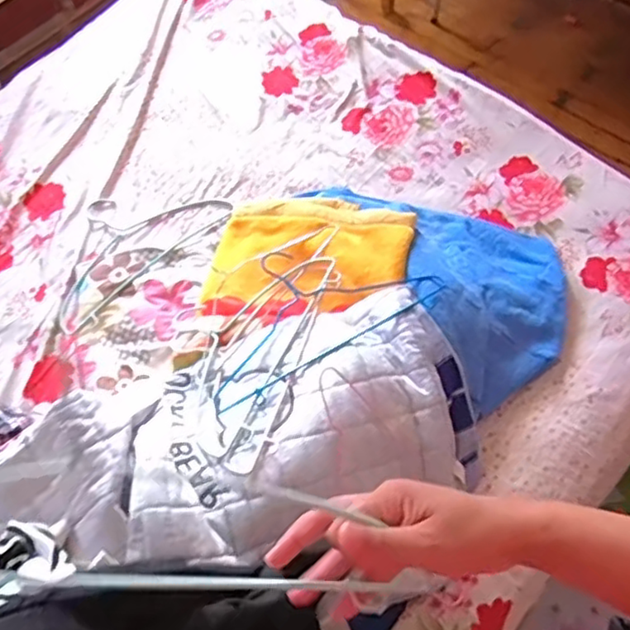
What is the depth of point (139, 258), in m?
1.238
